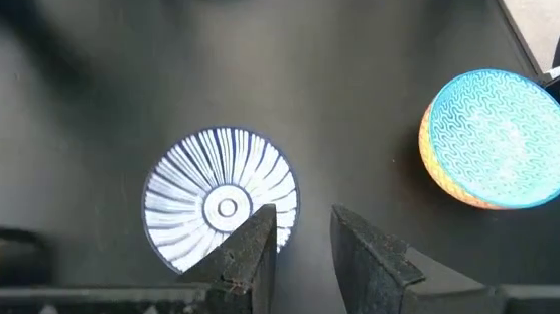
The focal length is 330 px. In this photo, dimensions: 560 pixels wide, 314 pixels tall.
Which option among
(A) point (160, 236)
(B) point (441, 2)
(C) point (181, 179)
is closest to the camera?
(A) point (160, 236)

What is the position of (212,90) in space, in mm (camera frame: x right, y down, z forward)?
(-70, -68, 334)

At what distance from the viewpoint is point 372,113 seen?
0.33m

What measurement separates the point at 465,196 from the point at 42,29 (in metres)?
0.45

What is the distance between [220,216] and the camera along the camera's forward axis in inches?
11.37

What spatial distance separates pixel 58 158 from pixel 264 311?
1.031ft

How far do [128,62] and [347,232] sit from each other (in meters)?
0.33

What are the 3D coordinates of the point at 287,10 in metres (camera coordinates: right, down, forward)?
(0.008, -0.163, 0.365)

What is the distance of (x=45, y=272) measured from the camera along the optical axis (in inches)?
10.99

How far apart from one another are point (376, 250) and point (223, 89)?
0.946 ft

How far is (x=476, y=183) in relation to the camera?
29.3 centimetres

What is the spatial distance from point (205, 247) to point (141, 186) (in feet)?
0.29

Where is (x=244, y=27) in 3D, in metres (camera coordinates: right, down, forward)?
(-0.039, -0.141, 0.357)

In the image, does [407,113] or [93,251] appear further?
[407,113]

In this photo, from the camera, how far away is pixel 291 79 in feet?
1.11

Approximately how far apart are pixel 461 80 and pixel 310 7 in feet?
0.59

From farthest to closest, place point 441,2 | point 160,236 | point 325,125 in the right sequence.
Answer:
point 441,2 → point 325,125 → point 160,236

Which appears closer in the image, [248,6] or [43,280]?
[43,280]

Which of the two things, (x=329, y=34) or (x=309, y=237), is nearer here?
(x=309, y=237)

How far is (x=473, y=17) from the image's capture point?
0.37 m

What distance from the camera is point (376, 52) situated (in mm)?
352

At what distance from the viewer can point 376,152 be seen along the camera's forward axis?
0.32 m

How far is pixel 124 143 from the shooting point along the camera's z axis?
1.034 ft
